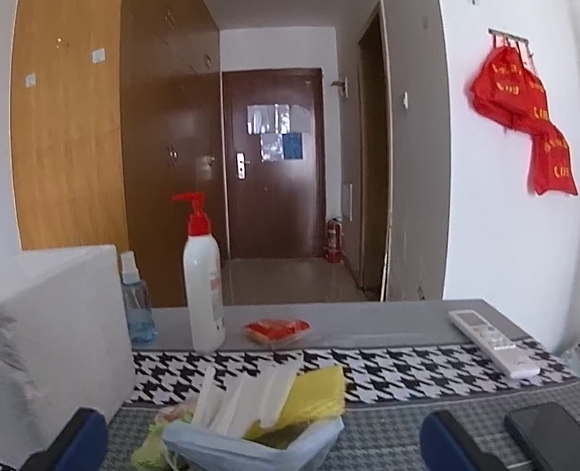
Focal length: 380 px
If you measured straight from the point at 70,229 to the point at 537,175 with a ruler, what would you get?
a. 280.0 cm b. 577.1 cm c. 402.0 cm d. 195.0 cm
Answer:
d.
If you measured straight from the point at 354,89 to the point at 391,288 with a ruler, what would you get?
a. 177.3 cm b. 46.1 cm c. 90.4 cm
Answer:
a.
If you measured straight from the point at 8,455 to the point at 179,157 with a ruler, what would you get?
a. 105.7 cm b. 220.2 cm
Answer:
b.
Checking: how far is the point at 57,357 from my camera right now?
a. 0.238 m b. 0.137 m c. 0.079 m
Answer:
a.
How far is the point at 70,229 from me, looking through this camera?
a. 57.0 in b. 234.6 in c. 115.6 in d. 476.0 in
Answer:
a.
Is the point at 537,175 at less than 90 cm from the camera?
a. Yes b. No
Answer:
b.
